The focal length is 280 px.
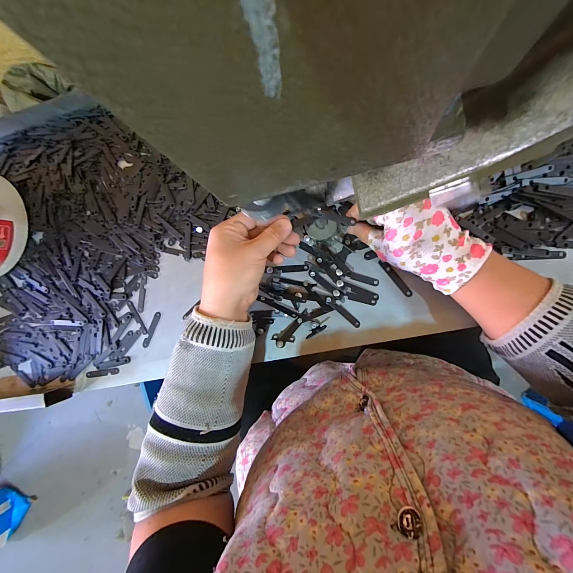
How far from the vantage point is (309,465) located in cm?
23.6

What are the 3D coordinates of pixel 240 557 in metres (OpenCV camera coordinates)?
(-0.030, 0.175, 0.182)

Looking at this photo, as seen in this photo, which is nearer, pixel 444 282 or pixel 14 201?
pixel 444 282

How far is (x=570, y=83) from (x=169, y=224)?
1.253 feet

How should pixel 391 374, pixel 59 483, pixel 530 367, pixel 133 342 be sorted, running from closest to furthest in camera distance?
1. pixel 530 367
2. pixel 391 374
3. pixel 133 342
4. pixel 59 483

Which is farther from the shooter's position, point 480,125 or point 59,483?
point 59,483

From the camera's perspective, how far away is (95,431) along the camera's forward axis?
133.8 cm

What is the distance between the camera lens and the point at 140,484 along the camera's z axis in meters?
0.263

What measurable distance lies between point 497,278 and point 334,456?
8.46 inches

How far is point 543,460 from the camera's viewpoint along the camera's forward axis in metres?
0.180

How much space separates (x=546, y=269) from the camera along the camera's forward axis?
309mm

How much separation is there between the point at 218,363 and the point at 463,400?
22.8cm

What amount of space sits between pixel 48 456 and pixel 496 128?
78.24 inches

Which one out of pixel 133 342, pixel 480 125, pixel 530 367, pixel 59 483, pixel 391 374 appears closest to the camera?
pixel 480 125

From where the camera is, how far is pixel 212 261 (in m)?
0.277

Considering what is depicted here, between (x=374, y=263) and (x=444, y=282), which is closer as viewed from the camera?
(x=444, y=282)

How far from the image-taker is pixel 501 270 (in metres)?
0.261

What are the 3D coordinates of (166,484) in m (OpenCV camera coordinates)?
(-0.113, 0.186, 0.266)

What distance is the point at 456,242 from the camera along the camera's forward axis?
10.31 inches

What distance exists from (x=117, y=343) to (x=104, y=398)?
45.46 inches

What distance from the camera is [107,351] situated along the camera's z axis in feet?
1.302

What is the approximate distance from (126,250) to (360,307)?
323mm

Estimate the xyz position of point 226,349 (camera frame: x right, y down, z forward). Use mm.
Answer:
(-59, 61, 275)
